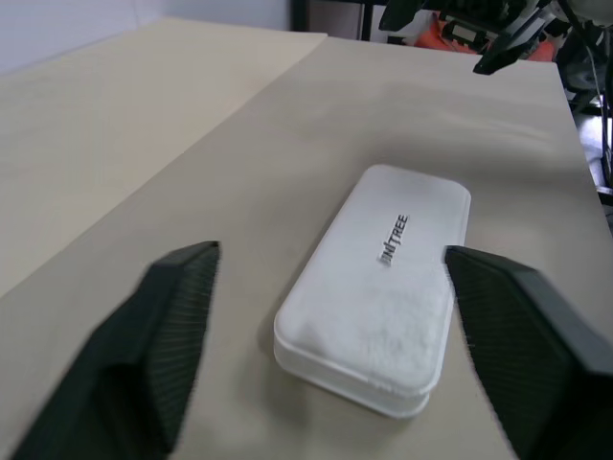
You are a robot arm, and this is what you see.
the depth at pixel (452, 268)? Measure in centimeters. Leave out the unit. 10.0
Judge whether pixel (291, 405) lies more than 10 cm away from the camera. Yes.
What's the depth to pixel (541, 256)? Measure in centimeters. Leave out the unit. 28.6
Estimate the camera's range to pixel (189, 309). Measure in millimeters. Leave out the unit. 76
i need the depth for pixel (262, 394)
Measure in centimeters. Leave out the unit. 20.2
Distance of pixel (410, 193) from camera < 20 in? Yes.
